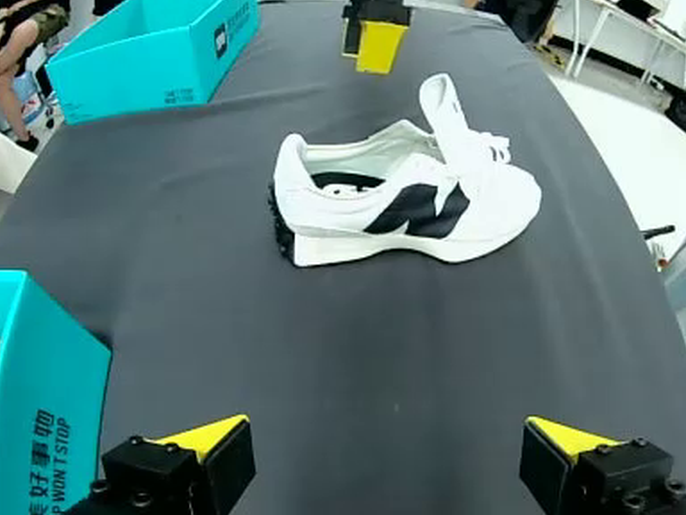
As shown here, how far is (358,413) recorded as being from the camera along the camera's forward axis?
29.0 cm

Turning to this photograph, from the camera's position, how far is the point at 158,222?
401 mm

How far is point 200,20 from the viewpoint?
44.8 cm

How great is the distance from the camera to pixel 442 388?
0.30 meters

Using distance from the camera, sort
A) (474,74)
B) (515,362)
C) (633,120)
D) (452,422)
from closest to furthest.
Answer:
(452,422)
(515,362)
(474,74)
(633,120)

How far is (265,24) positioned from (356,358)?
792mm

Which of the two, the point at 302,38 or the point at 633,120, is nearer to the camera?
the point at 302,38

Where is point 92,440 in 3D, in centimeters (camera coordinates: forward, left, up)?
(25.0, 22.8, -15.3)

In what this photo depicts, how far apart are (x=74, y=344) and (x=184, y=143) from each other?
1.058ft

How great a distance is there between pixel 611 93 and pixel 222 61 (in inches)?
126.65

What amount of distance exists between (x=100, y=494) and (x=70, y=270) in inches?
16.18

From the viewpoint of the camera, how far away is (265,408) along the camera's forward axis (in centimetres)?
29.1

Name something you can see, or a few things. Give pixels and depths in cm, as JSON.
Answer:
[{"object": "sneaker", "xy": [404, 190], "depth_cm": 31.7}]

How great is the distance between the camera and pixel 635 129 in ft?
6.75

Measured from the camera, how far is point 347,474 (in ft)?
0.86

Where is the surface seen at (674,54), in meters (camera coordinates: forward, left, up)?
(2.436, -3.458, 2.339)

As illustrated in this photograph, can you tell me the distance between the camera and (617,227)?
1.386ft

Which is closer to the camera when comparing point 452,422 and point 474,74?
point 452,422
